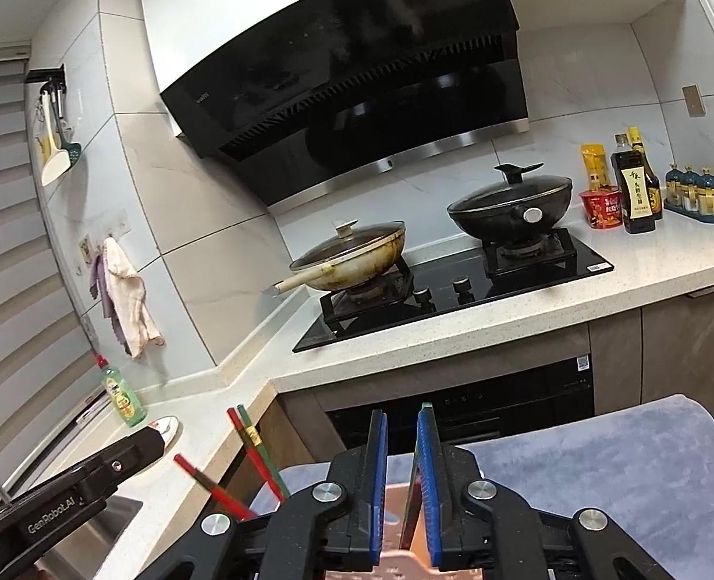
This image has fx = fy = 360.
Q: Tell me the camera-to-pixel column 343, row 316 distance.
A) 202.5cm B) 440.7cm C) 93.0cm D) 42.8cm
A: C
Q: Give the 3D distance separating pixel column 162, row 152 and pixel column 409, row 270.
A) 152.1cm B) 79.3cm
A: B
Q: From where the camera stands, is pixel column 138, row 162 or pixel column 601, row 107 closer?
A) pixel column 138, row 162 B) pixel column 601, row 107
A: A
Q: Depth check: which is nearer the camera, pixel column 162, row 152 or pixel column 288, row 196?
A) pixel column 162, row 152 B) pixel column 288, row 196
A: A
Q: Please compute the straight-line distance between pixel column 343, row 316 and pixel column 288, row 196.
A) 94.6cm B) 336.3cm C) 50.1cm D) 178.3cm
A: C
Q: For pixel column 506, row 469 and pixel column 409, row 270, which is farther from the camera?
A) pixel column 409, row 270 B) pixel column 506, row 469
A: A
